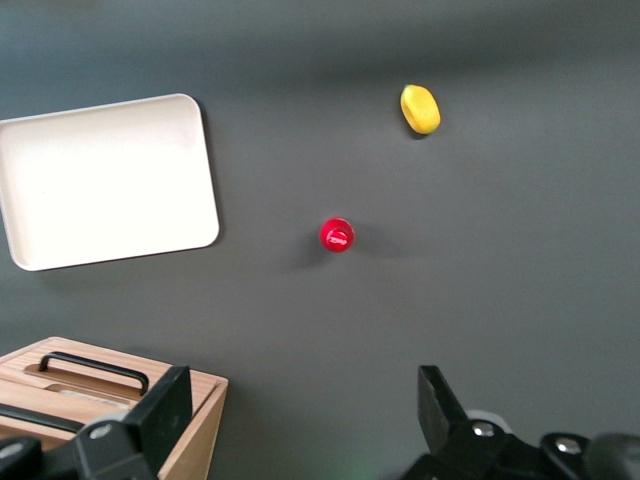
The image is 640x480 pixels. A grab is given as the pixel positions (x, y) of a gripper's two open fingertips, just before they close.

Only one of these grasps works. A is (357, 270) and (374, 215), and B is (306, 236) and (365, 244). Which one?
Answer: B

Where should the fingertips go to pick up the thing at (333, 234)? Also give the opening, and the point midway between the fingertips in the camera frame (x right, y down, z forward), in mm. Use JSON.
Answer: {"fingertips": [[316, 245], [356, 223]], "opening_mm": 69, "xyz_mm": [18, -9, 575]}

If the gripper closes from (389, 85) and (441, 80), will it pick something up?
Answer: No

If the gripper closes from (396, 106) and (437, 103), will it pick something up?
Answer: Yes

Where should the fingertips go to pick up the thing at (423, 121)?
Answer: [[403, 130], [434, 93]]

